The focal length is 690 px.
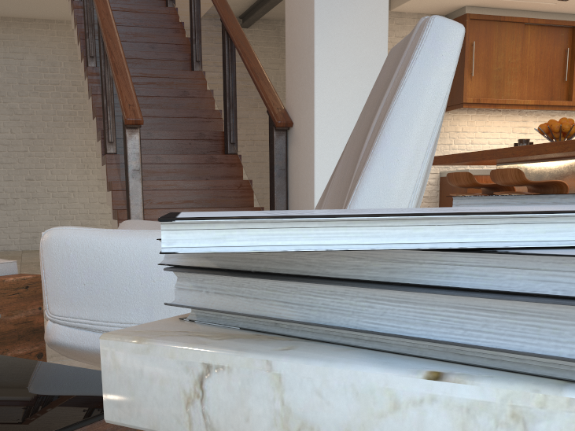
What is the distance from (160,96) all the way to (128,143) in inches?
72.6

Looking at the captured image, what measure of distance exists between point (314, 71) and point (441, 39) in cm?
233

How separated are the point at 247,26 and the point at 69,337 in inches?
350

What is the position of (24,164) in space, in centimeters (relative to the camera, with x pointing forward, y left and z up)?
(887, 337, 65)

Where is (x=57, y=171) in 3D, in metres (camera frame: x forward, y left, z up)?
(9.01, 3.00, 0.57)

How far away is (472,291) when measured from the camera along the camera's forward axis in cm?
31

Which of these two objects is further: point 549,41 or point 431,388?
point 549,41

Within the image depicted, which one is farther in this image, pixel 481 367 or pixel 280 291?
pixel 280 291

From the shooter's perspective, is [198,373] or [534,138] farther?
[534,138]

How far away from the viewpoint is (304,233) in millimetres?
313

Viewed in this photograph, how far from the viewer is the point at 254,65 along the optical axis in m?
4.72

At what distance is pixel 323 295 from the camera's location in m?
0.37

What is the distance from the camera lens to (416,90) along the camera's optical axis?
5.36 feet

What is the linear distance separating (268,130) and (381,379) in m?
4.22

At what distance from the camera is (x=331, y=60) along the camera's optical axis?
398 centimetres

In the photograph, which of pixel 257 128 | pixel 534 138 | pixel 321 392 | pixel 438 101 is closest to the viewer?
pixel 321 392

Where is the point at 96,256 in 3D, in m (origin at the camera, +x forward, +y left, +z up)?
(1.35, 0.38, -0.08)

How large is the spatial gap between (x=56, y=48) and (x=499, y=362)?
9.47 meters

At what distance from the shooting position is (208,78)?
5873 mm

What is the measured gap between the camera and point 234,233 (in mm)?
312

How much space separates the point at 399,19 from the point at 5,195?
5.39 metres

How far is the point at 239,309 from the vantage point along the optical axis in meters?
0.41

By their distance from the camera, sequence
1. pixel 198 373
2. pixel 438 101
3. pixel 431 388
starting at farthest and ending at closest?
pixel 438 101
pixel 198 373
pixel 431 388
